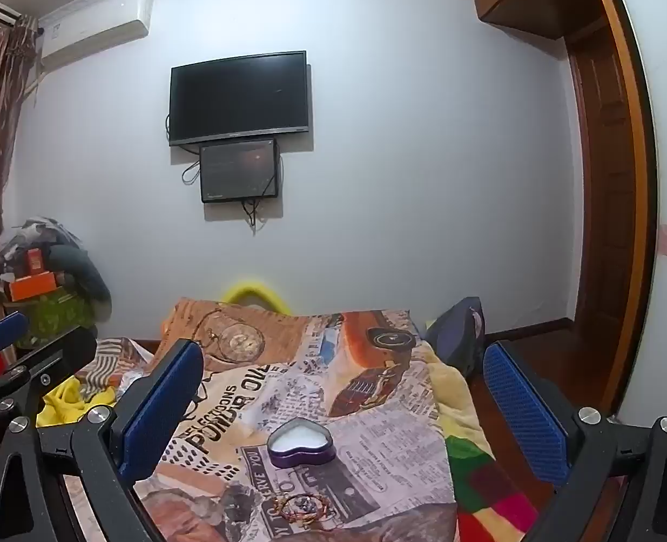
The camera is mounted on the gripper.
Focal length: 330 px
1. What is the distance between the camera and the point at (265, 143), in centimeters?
148.1 centimeters
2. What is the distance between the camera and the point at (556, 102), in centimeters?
157.9 centimeters
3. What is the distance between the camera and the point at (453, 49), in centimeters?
148.5 centimeters
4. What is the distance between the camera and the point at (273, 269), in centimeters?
168.7 centimeters
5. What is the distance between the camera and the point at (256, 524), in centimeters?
30.5 centimeters
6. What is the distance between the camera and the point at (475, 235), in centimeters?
172.3 centimeters
